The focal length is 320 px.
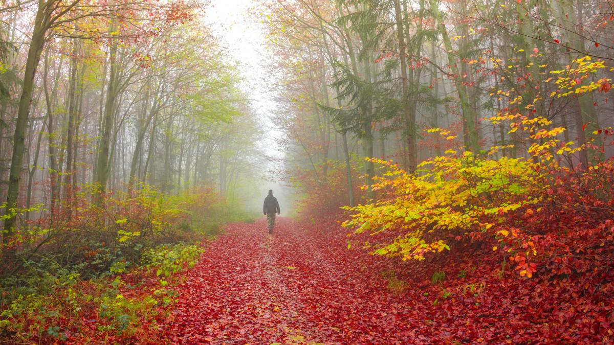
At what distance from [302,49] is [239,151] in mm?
19435

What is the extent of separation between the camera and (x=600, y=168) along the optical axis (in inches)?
223

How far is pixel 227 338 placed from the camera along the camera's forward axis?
4.57 m

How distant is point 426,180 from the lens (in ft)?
25.5

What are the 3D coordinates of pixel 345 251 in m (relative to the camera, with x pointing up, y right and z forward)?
(-2.64, 1.27, 10.67)

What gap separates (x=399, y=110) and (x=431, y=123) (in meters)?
4.87

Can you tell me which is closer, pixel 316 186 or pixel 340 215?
pixel 340 215

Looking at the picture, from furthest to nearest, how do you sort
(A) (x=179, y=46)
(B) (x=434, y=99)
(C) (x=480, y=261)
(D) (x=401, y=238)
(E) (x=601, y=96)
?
1. (E) (x=601, y=96)
2. (A) (x=179, y=46)
3. (B) (x=434, y=99)
4. (D) (x=401, y=238)
5. (C) (x=480, y=261)

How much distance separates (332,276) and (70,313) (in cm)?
552

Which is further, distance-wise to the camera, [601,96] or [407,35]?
[601,96]

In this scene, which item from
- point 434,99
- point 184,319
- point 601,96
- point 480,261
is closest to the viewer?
point 184,319

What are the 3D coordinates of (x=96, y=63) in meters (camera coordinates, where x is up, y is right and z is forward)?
(4.81, -9.23, 14.10)

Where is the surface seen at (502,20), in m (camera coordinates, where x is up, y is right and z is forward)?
(5.57, 7.15, 11.71)

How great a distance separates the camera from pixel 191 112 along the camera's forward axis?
1750cm

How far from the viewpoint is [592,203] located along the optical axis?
535cm

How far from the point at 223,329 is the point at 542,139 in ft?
28.9

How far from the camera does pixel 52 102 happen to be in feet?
58.9

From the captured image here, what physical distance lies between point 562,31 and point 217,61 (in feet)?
47.9

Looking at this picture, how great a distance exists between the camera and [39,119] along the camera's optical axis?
13789 millimetres

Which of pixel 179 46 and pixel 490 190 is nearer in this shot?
pixel 490 190

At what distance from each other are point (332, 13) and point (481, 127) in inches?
393

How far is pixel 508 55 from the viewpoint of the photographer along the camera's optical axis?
14375 millimetres

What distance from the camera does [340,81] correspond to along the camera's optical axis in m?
13.2
